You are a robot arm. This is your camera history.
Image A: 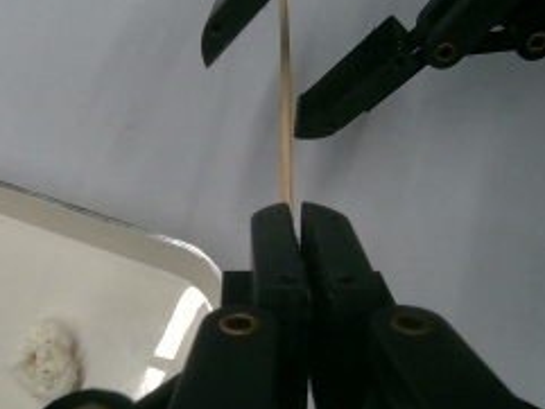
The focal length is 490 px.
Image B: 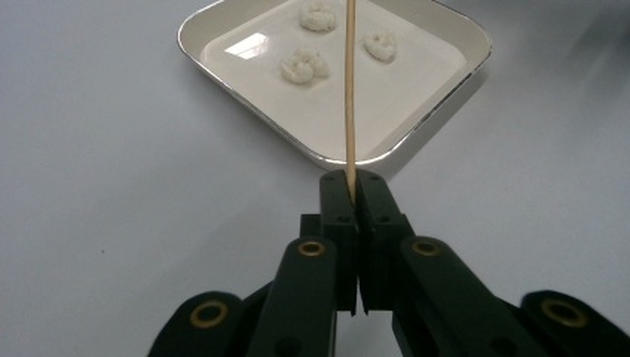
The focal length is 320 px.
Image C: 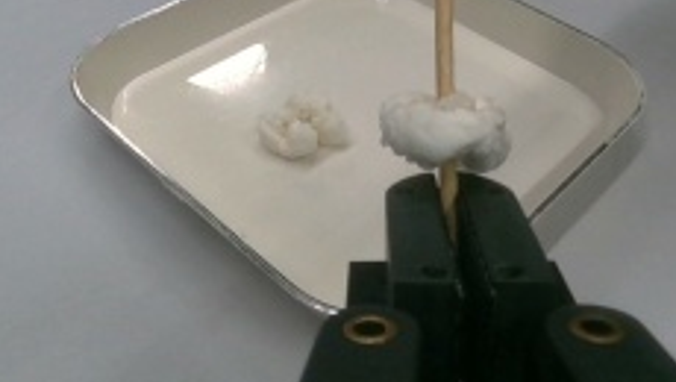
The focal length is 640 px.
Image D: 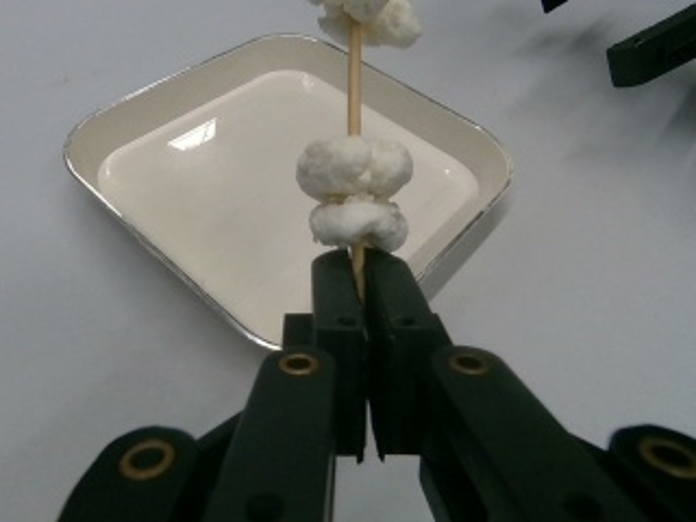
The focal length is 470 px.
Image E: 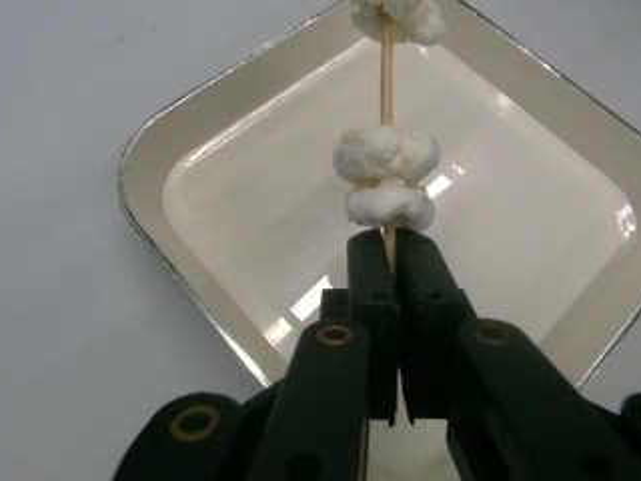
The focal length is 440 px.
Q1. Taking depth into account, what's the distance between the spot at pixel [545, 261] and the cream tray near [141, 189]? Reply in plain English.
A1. The spot at pixel [545, 261] and the cream tray near [141, 189] are 0.139 metres apart.

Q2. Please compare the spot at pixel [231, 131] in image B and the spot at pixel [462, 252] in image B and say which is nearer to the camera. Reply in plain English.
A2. Of the spot at pixel [231, 131] in image B and the spot at pixel [462, 252] in image B, the camera is closer to the spot at pixel [462, 252] in image B.

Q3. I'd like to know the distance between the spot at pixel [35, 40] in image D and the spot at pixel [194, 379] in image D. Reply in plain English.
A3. The actual distance between the spot at pixel [35, 40] in image D and the spot at pixel [194, 379] in image D is close to 0.227 metres.

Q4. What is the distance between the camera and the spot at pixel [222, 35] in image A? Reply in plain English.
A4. The z-distance from the camera to the spot at pixel [222, 35] in image A is 0.135 metres.

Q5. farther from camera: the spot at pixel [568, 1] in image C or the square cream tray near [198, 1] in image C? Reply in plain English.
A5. Of the spot at pixel [568, 1] in image C and the square cream tray near [198, 1] in image C, the one with the larger depth is the spot at pixel [568, 1] in image C.

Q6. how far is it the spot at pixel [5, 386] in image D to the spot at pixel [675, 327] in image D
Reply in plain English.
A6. Taking depth into account, the spot at pixel [5, 386] in image D and the spot at pixel [675, 327] in image D are 0.243 metres apart.

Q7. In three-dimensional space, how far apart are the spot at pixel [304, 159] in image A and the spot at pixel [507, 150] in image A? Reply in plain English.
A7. The direct distance between the spot at pixel [304, 159] in image A and the spot at pixel [507, 150] in image A works out to 0.075 metres.

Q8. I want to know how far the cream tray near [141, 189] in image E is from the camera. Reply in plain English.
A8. The z-distance from the camera to the cream tray near [141, 189] in image E is 0.144 metres.

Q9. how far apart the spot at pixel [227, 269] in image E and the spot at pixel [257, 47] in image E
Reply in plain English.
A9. The segment joining the spot at pixel [227, 269] in image E and the spot at pixel [257, 47] in image E has a length of 0.099 metres.

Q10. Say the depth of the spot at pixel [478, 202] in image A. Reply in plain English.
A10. From the lens, the spot at pixel [478, 202] in image A is about 0.179 metres away.

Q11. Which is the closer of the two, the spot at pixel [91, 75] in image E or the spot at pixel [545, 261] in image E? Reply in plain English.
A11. Comparing the spot at pixel [91, 75] in image E and the spot at pixel [545, 261] in image E, the smaller distance from the camera belongs to the spot at pixel [545, 261] in image E.

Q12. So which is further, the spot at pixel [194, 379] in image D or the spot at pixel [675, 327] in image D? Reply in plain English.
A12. Between the spot at pixel [194, 379] in image D and the spot at pixel [675, 327] in image D, the more distant from the lens is the spot at pixel [675, 327] in image D.

